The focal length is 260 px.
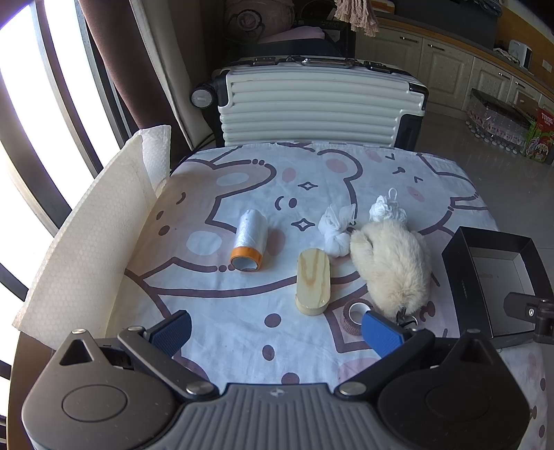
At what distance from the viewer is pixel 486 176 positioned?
0.794 meters

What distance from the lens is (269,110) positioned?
0.506 meters

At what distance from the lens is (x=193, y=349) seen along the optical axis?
30.9cm

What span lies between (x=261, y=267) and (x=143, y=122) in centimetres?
42.4

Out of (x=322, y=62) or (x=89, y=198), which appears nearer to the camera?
(x=89, y=198)

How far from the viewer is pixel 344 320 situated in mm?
319

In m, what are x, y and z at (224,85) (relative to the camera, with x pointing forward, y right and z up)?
(0.456, -0.108, 0.353)

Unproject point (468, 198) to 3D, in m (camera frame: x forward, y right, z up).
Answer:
(0.450, 0.429, 0.120)

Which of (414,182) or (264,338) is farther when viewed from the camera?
(414,182)

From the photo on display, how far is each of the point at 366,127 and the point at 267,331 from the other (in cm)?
49.5

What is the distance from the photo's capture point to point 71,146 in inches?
13.98

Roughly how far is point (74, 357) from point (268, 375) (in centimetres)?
25.0

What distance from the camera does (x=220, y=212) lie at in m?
0.455

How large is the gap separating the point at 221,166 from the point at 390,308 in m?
0.442

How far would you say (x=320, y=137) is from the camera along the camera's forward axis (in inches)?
22.01

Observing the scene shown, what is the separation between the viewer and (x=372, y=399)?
59 millimetres

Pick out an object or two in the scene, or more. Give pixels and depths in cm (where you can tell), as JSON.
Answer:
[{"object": "white foam sheet", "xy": [94, 225], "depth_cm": 30.9}, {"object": "ribbed white suitcase", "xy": [312, 100], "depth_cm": 48.4}, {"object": "bear-print cloth", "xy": [242, 180], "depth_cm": 50.5}, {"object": "oblong wooden block", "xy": [312, 282], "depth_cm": 33.1}, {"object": "small brown tape ring", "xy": [357, 313]}]

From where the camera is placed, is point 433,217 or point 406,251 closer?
point 406,251
